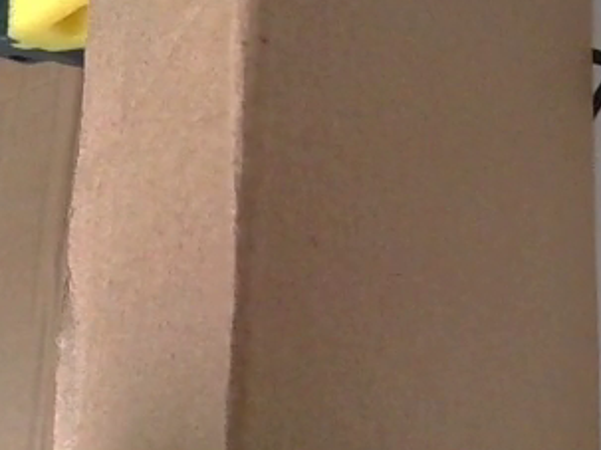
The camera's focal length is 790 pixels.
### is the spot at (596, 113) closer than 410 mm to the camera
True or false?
true

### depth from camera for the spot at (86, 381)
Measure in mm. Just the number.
99

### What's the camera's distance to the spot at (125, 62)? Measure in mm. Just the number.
104

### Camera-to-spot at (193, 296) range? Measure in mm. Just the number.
88

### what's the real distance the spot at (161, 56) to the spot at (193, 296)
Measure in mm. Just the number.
31

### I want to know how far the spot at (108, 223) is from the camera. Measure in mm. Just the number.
101

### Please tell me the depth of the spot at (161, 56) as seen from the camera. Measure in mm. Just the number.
99

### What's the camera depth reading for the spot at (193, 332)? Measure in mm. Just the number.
88

